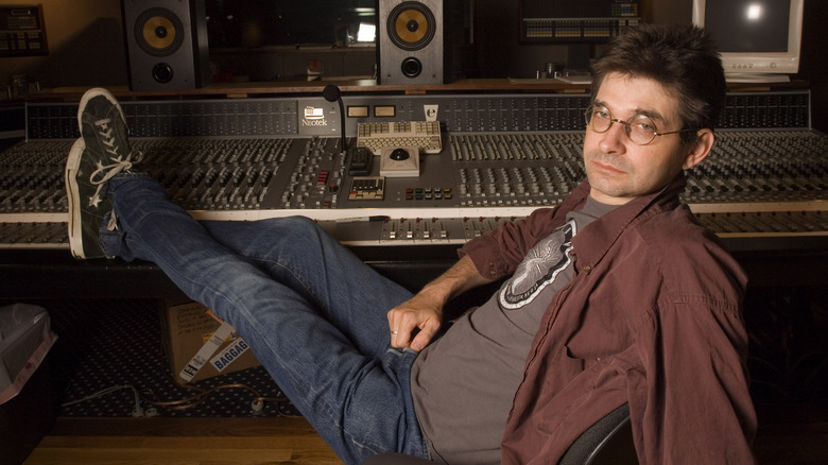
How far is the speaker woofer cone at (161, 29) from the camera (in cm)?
216.2
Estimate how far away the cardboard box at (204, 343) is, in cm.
223.4
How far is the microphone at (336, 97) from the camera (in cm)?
193.8
